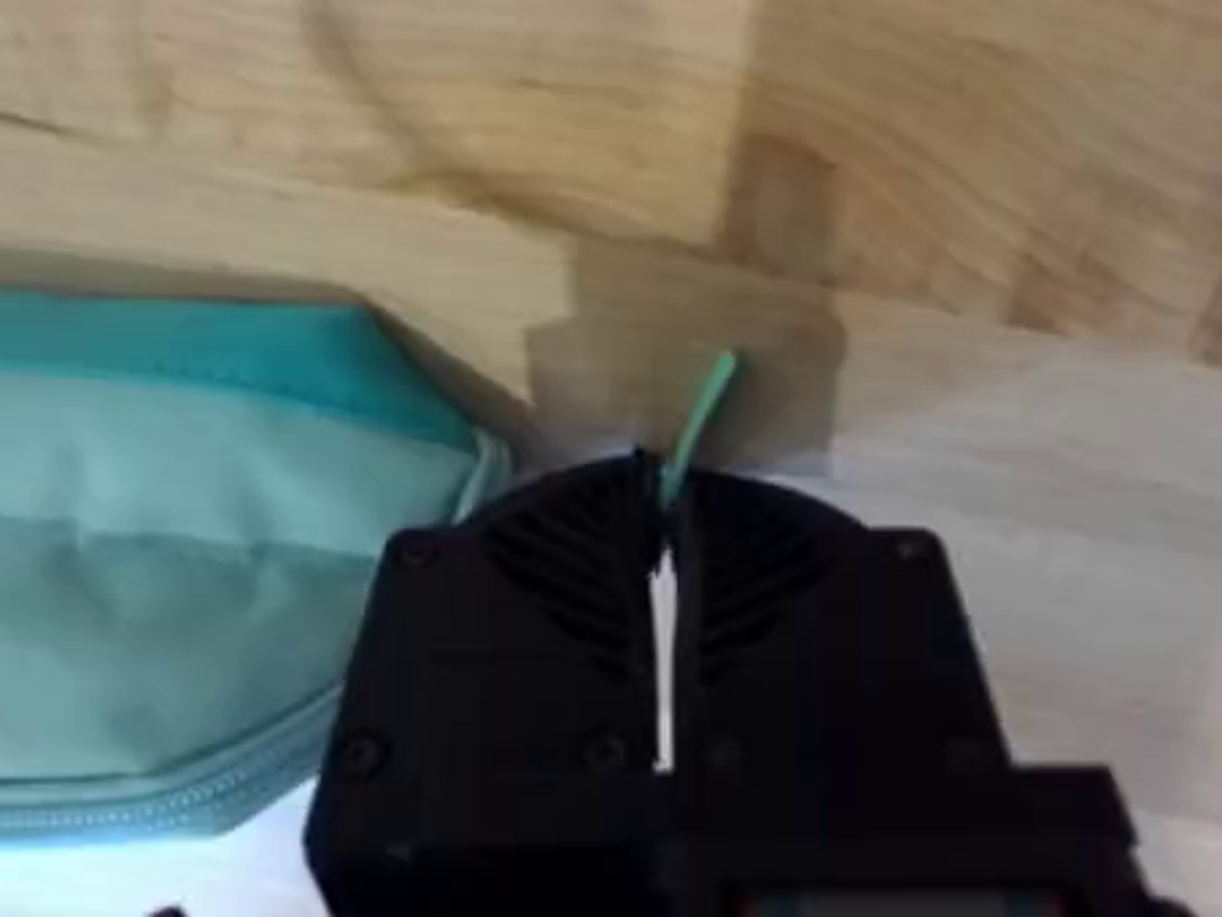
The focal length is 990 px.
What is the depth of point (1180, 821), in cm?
25.9
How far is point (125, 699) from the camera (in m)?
0.18
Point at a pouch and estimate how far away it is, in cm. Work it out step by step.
Location: (79, 581)
Edges: (145, 300), (145, 834)
Size in pixels = 834 - 300 = 534 px
True size: about 10.0 cm
Depth = focal length * true size / size in pixels = 990 * 10.0 / 534 = 18.5 cm
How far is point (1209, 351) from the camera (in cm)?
17.3
